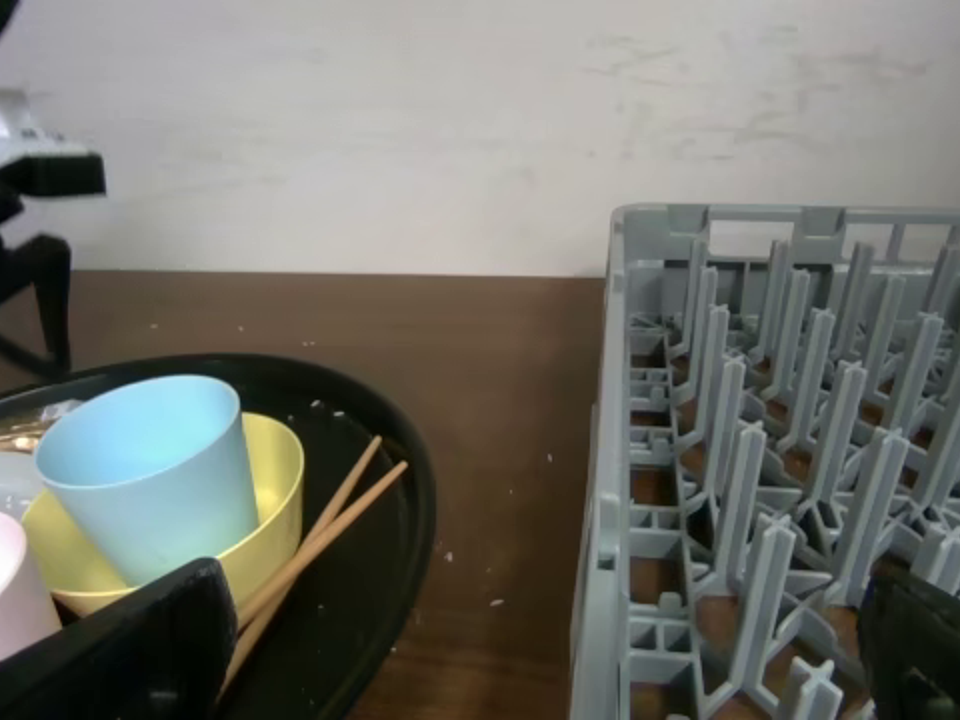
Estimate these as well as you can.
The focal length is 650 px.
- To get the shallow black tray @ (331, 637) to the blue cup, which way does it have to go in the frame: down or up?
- up
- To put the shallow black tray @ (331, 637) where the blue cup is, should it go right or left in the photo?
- left
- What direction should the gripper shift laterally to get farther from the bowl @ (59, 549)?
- right
